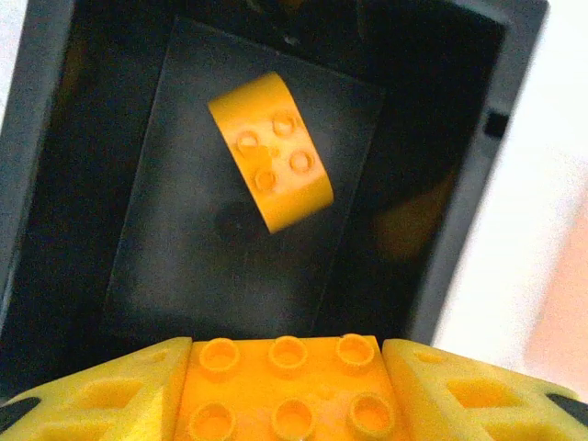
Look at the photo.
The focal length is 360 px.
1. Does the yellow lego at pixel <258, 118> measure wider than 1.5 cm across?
Yep
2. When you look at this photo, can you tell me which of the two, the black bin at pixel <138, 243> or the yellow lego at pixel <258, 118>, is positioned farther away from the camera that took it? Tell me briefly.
The black bin lies farther out.
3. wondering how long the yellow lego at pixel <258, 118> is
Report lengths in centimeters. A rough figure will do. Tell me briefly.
Roughly 6 cm.
